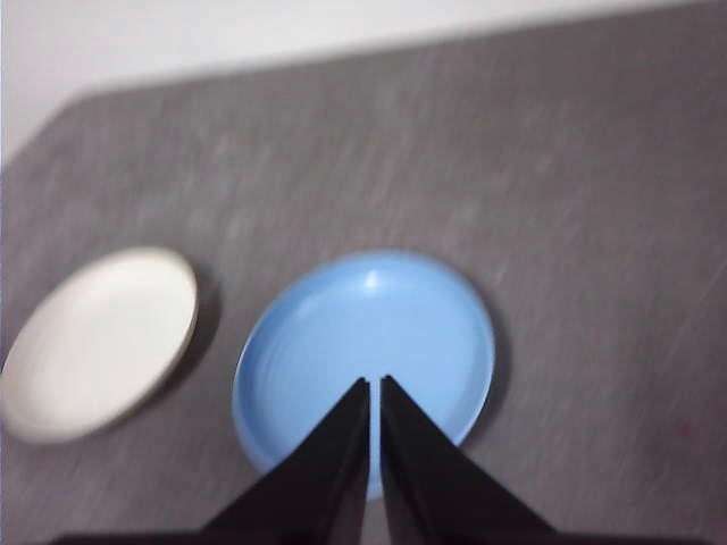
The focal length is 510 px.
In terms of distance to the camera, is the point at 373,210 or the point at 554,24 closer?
the point at 373,210

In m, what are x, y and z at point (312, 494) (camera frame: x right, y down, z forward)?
(-0.009, 0.032, 0.074)

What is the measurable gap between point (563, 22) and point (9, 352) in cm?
72.6

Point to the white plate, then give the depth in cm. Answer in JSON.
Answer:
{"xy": [97, 340], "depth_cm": 50.3}

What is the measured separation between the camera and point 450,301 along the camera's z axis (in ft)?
1.326

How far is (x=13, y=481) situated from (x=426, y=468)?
49.4cm

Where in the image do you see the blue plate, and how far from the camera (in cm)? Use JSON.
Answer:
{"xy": [364, 340], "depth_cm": 41.4}

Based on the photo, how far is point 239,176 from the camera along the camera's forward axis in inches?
24.27

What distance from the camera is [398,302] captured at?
426 millimetres

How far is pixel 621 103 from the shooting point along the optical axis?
0.502 metres

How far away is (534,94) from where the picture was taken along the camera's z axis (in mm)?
549

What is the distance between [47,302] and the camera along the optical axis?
0.525 m

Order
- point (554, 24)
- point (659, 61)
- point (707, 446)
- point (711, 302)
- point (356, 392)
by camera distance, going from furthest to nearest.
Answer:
point (554, 24) → point (659, 61) → point (711, 302) → point (707, 446) → point (356, 392)

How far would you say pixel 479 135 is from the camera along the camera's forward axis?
21.09 inches

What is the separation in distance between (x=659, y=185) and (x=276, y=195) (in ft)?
1.230

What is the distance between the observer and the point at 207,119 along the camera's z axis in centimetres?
72.5

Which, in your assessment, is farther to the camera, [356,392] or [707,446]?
[707,446]

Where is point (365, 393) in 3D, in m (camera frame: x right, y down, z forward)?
(-0.002, 0.027, 0.113)

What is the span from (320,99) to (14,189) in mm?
484
